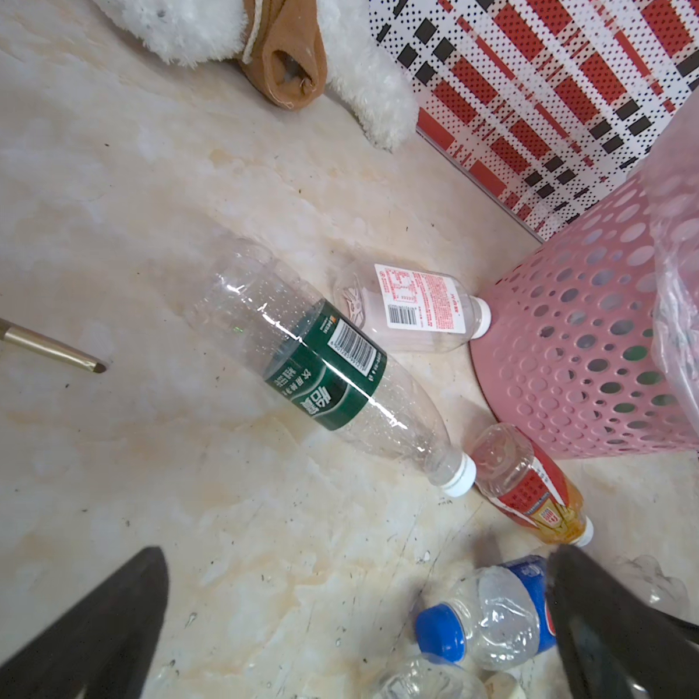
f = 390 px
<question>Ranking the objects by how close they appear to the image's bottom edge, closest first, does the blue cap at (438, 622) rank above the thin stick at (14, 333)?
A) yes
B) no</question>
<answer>A</answer>
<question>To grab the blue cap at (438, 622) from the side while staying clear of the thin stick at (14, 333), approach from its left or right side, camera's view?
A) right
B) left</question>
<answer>A</answer>
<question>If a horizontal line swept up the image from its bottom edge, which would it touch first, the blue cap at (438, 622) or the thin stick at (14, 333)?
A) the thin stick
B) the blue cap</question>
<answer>B</answer>
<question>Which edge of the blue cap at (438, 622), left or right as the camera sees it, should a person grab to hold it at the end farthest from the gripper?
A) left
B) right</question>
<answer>B</answer>
